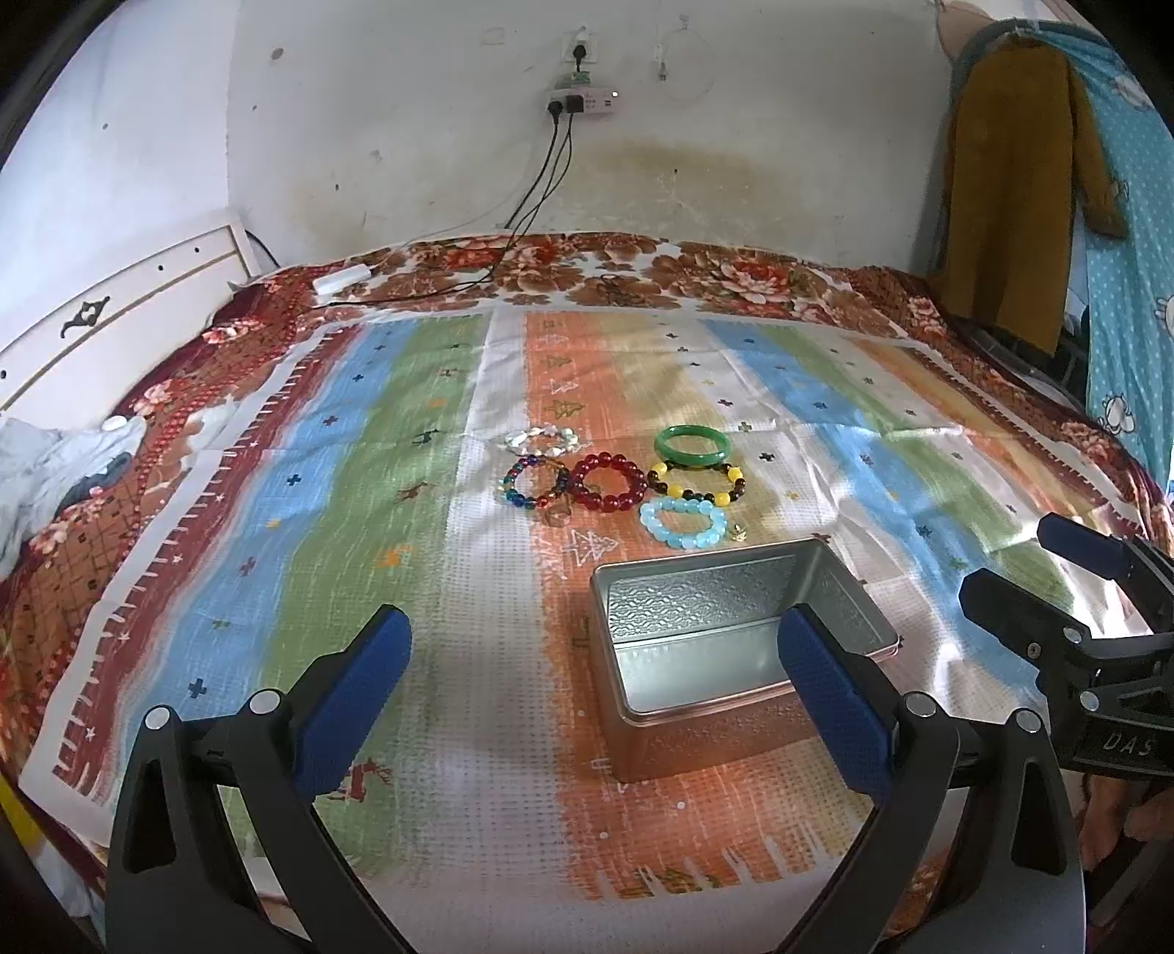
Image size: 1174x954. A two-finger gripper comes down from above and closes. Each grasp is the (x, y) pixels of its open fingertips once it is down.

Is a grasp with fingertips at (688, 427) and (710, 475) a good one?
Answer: Yes

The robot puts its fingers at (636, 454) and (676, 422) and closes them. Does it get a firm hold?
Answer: No

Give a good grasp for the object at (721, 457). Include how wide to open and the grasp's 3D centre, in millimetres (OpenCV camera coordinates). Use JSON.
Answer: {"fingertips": [[649, 434], [730, 466]], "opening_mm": 89, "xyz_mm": [93, -34, 436]}

